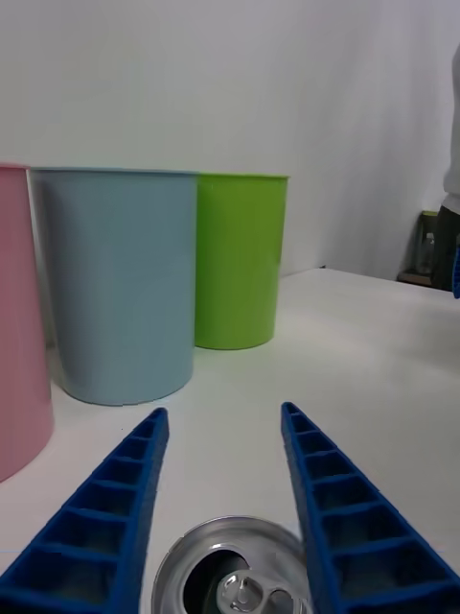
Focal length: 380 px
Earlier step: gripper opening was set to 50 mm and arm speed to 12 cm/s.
(1) In this picture, how far from the camera is the spot at (296,185)? Give it in metres. Format: JSON
Solution: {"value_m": 0.821}
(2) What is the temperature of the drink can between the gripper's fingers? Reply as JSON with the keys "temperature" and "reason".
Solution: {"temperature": null, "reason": "can't tell the temperature from a photo"}
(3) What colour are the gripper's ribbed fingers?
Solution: Dark blue
(4) Say which is nearer to the lens: the can at (230,571) or the spot at (86,133). Format: JSON
Solution: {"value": "can at (230,571)"}
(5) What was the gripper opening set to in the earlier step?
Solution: The gripper opening was set to 50 mm.
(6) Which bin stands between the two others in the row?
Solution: The light blue bin stands between the pink bin and the green bin.
